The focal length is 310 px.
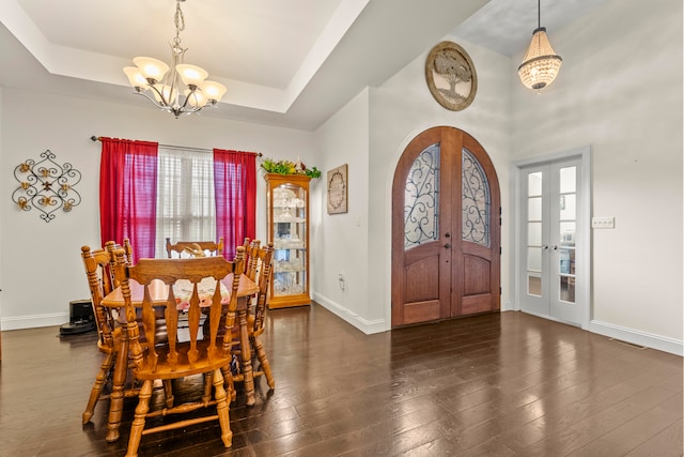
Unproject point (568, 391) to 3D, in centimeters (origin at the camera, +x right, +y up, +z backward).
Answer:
(157, -113, -213)

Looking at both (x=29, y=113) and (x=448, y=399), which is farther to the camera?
(x=29, y=113)

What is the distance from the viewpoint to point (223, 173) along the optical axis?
14.0 ft

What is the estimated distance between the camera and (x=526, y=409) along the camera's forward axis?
192 cm

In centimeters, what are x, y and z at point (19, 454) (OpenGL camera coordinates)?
(-160, -112, -152)

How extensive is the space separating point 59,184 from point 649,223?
6.35 meters

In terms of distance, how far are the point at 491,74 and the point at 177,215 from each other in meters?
4.68

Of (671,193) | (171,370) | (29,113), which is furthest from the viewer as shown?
(29,113)

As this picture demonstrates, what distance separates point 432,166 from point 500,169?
1173mm

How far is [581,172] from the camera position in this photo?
3.48 m

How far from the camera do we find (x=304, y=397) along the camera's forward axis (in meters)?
2.05

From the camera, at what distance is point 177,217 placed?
410 cm

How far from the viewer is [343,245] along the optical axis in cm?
396

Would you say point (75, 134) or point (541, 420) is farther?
point (75, 134)

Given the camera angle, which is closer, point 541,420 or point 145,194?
point 541,420

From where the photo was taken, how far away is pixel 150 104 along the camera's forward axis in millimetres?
3898

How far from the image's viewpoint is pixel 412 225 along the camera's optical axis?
3.67 metres

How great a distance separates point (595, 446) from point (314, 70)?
3518 mm

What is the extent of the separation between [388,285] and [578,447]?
2075mm

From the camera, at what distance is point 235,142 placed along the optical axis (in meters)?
4.43

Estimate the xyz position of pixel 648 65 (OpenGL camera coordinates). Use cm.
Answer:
(297, 158, -296)

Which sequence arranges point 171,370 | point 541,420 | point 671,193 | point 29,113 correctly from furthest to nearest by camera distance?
point 29,113 > point 671,193 > point 541,420 > point 171,370

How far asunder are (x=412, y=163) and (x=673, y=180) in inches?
93.4
